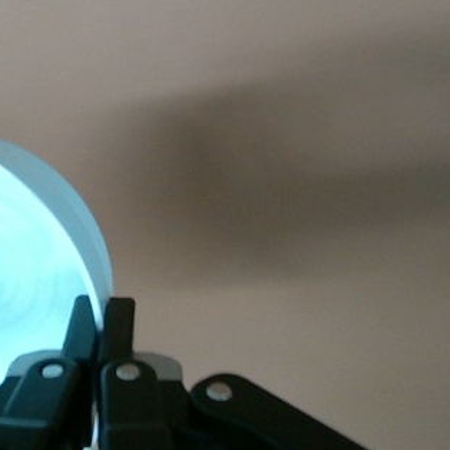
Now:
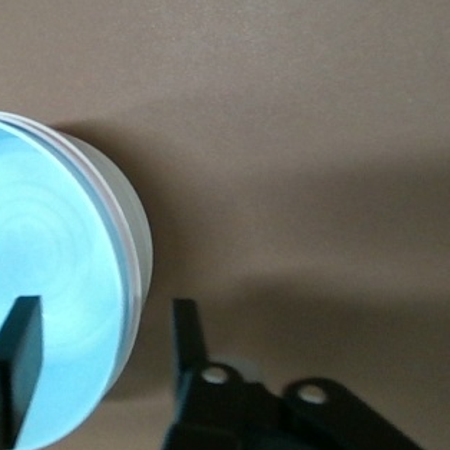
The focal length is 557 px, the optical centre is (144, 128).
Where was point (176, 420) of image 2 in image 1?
on the gripper
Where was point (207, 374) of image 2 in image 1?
on the gripper
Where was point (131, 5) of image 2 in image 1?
out of view
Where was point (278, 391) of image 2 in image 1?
on the gripper
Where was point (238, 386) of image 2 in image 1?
on the gripper
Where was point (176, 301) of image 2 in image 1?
on the gripper
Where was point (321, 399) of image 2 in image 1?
on the gripper
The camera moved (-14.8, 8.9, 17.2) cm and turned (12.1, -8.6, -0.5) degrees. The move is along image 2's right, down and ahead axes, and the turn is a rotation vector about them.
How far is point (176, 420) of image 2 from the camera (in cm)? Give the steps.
Same point in image 1: it moves with the camera, so can't triangulate
Depth ~ 9.9 cm
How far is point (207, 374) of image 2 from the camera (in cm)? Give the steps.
Same point in image 1: it moves with the camera, so can't triangulate
Depth ~ 11.6 cm
